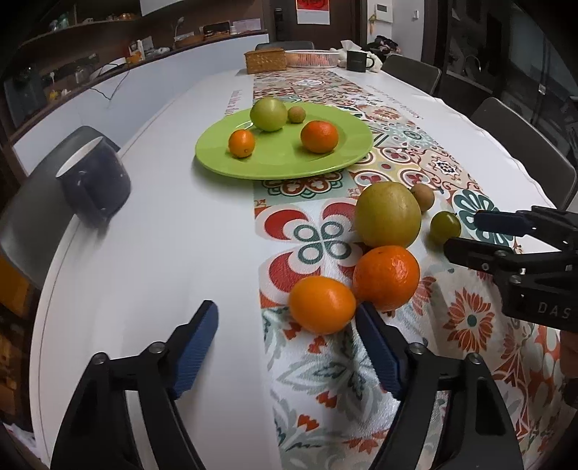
From the camera's view, which side of the dark blue mug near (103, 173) faces away from the orange near (322, 304), right or left, so a sideways reach there won't hit the orange near (322, 304)?
[A] right [B] left
B
Does a rightward nudge carry the dark blue mug away from the centre or toward the centre of the image?
[A] away from the centre [B] toward the centre
B
Sorting objects by depth in ascending order, with depth measured from the camera, which comes first, the orange near (322, 304) or the dark blue mug?
[A] the dark blue mug [B] the orange
B
If a gradient fades the image to black at its bottom edge, which of the dark blue mug or the orange near (322, 304) would be dimmed more?
[A] the dark blue mug [B] the orange
B
